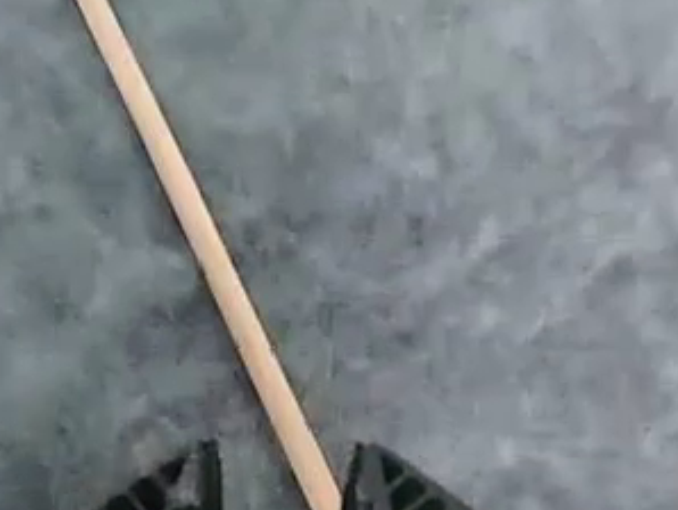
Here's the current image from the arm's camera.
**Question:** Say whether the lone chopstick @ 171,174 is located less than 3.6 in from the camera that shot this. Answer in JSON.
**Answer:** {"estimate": false}

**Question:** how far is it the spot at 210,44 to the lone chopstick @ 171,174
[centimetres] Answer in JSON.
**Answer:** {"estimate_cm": 3.3}

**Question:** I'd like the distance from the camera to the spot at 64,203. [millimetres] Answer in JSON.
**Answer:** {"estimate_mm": 203}

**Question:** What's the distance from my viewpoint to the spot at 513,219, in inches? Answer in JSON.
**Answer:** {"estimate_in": 8.1}

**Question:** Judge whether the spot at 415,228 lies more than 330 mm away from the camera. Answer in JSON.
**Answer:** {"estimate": false}

